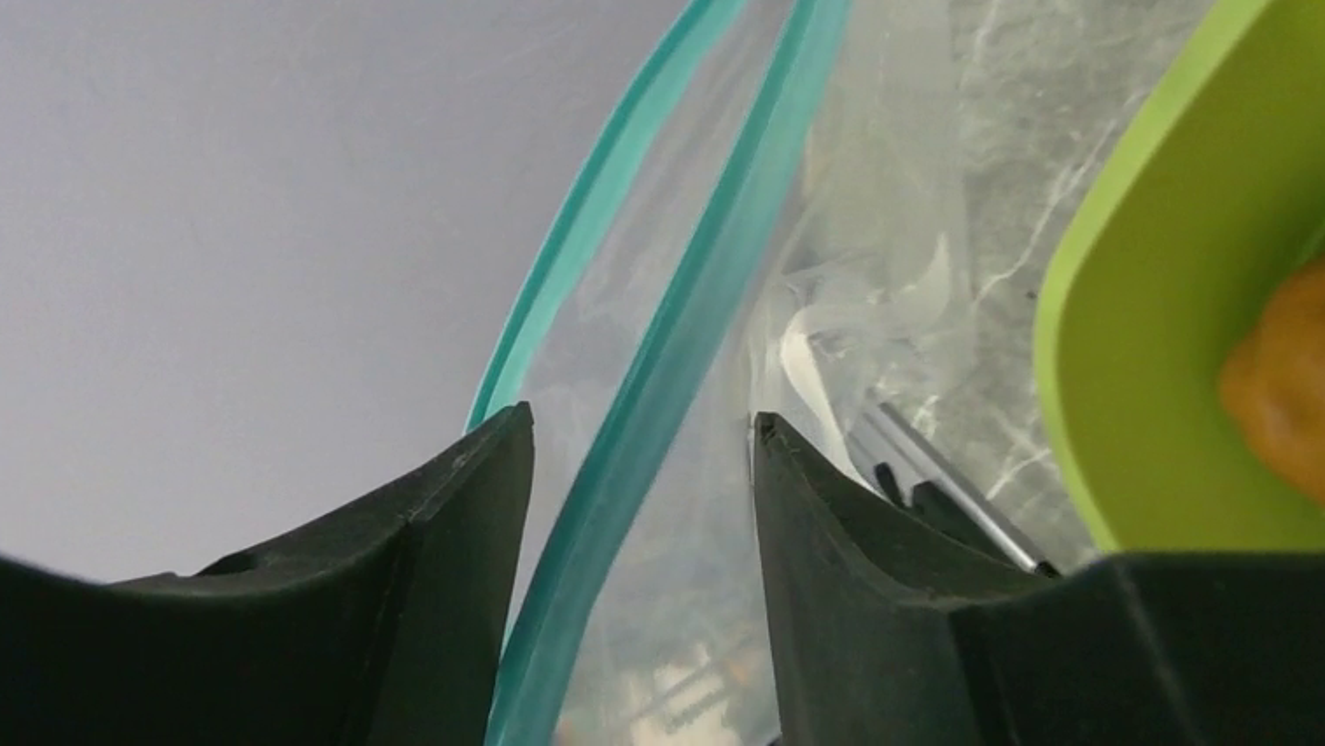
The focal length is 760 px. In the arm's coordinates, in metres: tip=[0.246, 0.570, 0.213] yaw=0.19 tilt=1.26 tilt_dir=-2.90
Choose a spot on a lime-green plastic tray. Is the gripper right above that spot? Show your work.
Lime-green plastic tray: pixel (1252, 175)
Spot straight below the gripper: (1269, 243)
Offset right in the image ≈ -0.005 m
Offset up in the image ≈ 0.019 m
Image right, in the arm's axes = (cos(yaw), sin(yaw)) = (cos(0.19), sin(0.19)) = (0.982, 0.189)
Image up, in the arm's axes = (-sin(yaw), cos(yaw)) = (-0.189, 0.982)
Move = offset right × image right + offset up × image up = -0.005 × (0.982, 0.189) + 0.019 × (-0.189, 0.982) = (-0.009, 0.018) m
Target = tip + move = (0.246, 0.570) + (-0.009, 0.018) = (0.237, 0.588) m
Distance to move = √((-0.009)² + 0.018²) = 0.02012 m
Lined up (within 0.02 m)? 0.02012 ≥ 0.02, so no
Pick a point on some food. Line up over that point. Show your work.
Food: pixel (1308, 379)
Spot straight below the gripper: (1269, 243)
Offset right in the image ≈ 0.033 m
Offset up in the image ≈ -0.003 m
Image right, in the arm's axes = (cos(yaw), sin(yaw)) = (cos(0.19), sin(0.19)) = (0.982, 0.189)
Image up, in the arm's axes = (-sin(yaw), cos(yaw)) = (-0.189, 0.982)
Move = offset right × image right + offset up × image up = 0.033 × (0.982, 0.189) + (-0.003) × (-0.189, 0.982) = (0.033, 0.003) m
Target = tip + move = (0.246, 0.570) + (0.033, 0.003) = (0.279, 0.573) m
Distance to move = √(0.033² + 0.003²) = 0.033 m
Lined up to begin with (within 0.02 m)? 0.033 ≥ 0.02, so no
